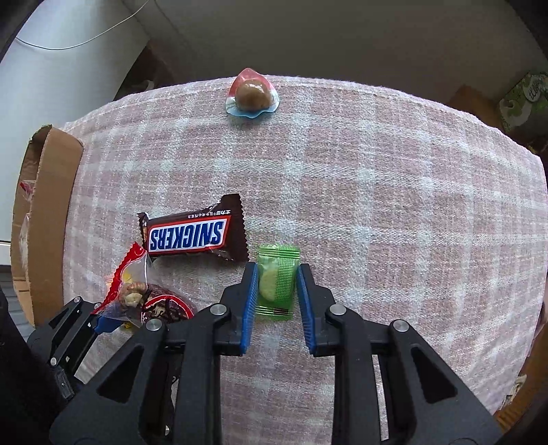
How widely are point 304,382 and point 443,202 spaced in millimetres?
163

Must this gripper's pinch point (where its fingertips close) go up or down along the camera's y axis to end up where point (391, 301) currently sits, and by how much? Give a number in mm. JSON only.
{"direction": "down", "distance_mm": 20}

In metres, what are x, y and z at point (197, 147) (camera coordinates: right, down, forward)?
(-0.059, -0.052, 0.147)

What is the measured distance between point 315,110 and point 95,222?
0.741ft

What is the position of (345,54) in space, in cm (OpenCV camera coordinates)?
(18.7, -43.0, 41.5)

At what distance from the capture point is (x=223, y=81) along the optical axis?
0.16 m

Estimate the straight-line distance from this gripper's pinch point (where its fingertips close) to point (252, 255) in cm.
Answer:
1.9

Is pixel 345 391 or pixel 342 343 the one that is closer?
pixel 345 391

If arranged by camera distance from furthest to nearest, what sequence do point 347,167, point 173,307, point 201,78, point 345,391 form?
point 201,78, point 347,167, point 173,307, point 345,391

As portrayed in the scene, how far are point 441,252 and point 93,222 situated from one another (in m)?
0.31

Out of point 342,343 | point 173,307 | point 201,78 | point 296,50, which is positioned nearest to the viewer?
point 342,343

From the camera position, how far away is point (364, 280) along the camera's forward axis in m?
0.12

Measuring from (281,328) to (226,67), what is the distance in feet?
2.22

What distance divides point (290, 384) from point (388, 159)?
174 mm

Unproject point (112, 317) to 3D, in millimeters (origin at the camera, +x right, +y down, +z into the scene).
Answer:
(-111, 69, 99)

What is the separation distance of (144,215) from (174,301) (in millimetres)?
66

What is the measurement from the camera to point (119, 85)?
1.176 ft

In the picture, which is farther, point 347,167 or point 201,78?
point 201,78

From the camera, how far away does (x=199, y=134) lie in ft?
0.48

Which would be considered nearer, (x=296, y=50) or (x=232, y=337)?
(x=232, y=337)

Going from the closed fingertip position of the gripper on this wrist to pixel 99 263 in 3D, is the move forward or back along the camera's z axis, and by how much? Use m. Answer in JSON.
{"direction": "forward", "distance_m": 0.020}

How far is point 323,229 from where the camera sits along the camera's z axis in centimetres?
12.7

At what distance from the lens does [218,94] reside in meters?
0.15

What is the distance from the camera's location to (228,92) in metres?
0.15

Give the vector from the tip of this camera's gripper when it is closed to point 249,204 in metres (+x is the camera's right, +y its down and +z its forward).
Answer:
(-0.018, -0.044, 0.006)

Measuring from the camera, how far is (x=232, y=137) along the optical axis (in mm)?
143

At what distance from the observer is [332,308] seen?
79mm
